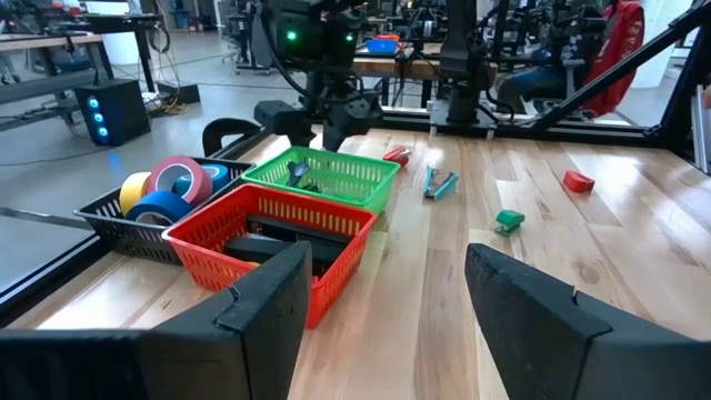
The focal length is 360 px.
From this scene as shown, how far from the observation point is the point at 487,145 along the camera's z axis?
639mm

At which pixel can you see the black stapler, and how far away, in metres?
[253, 248], 0.333 metres

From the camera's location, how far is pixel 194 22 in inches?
156.36

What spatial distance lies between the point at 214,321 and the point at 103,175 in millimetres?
2431

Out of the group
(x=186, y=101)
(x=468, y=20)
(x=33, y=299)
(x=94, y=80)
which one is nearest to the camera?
(x=33, y=299)

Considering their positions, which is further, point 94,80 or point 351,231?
point 94,80

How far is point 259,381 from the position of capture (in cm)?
6.5

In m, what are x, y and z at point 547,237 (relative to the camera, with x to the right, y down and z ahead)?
(0.203, 0.037, 0.386)

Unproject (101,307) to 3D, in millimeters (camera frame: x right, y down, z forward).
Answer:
(-217, 88, 300)

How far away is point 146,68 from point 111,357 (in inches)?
133.65

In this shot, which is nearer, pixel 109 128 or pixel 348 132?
pixel 348 132

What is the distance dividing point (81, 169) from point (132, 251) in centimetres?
224.3

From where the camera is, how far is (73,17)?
7.068 feet

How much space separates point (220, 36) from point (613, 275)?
4.611 meters

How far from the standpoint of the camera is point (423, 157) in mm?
587

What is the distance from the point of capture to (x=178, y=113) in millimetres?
3045

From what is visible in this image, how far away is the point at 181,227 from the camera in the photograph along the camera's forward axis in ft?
1.033

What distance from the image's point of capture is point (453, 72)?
2.104ft
